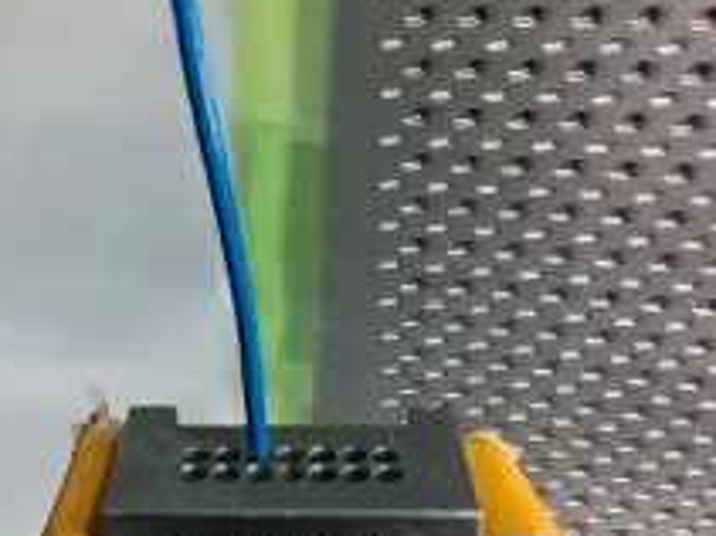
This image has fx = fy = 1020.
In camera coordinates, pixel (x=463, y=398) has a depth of 48.7 centimetres.
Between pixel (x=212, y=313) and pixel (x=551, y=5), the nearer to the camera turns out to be pixel (x=551, y=5).
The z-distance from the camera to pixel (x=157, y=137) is 44.7 centimetres.
